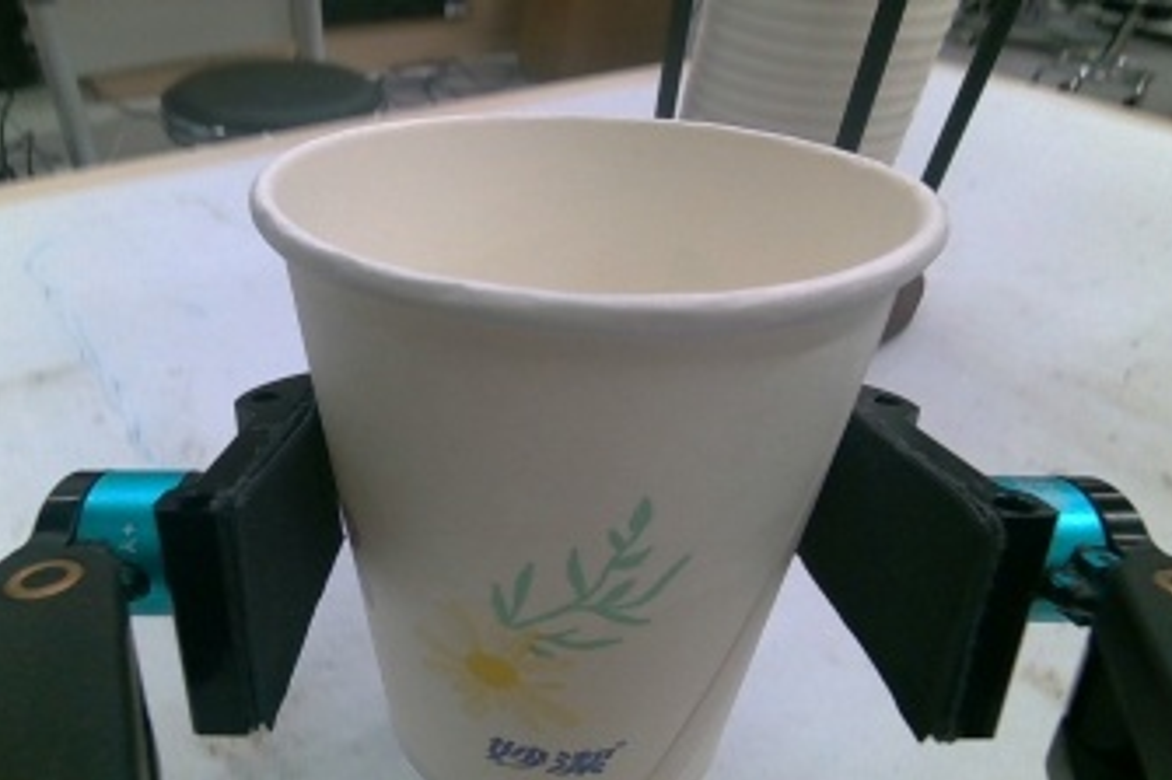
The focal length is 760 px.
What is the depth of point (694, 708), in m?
0.087
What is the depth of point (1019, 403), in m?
0.236
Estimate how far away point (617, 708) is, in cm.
8.1
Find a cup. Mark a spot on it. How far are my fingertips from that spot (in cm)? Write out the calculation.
Where the fingertips would meet: pixel (561, 469), depth ≈ 11.4 cm
Cup: pixel (575, 529), depth ≈ 6.7 cm
Ahead = object depth − fingertip depth = 6.7 − 11.4 = -4.7 cm
Right of the fingertips ≈ -0.3 cm
Down from the fingertips ≈ 0.2 cm
Straight-line distance = √(ahead² + right² + down²) = √((-4.7)² + (-0.3)² + 0.2²) = 4.7 cm
